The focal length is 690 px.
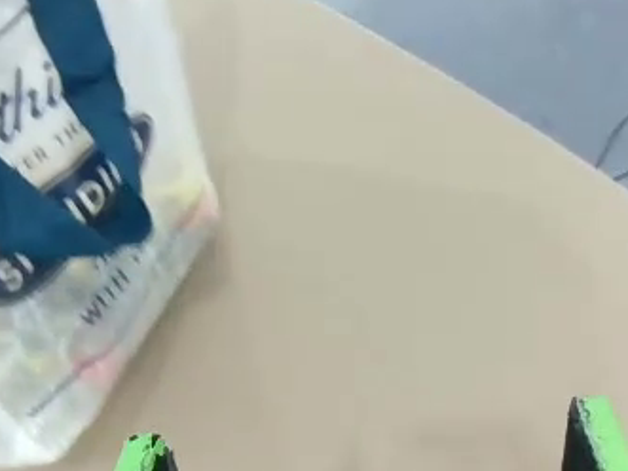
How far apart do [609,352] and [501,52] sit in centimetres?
132.6

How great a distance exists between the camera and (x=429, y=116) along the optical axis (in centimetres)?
55.6

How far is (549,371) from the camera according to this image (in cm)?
46.6

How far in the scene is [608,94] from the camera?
1.568 metres

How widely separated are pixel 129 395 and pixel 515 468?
0.289 metres

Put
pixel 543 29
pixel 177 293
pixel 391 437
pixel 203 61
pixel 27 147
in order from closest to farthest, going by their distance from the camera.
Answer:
pixel 27 147 < pixel 391 437 < pixel 177 293 < pixel 203 61 < pixel 543 29

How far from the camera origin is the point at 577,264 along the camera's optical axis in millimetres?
491

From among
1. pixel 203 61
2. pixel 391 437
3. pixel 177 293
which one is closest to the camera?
pixel 391 437

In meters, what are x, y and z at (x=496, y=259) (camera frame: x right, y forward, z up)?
(0.136, 0.502, -0.017)

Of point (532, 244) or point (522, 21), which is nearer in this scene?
point (532, 244)

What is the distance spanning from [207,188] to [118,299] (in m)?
0.110

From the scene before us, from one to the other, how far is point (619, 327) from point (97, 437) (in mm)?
401

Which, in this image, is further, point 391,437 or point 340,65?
point 340,65

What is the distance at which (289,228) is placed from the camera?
53.6 centimetres

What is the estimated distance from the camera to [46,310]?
36.9 centimetres

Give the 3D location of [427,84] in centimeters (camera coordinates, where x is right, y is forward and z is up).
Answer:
(9.6, 56.8, 12.8)

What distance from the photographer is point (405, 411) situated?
47.1 cm

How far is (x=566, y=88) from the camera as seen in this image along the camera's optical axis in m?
1.587

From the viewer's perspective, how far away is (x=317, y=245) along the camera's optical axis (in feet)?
1.731

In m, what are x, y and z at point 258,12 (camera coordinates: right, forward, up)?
(-0.051, 0.624, 0.210)

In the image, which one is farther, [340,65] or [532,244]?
[340,65]

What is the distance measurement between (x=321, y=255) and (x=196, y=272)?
0.326 feet

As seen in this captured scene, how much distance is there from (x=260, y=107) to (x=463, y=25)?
1.262 meters
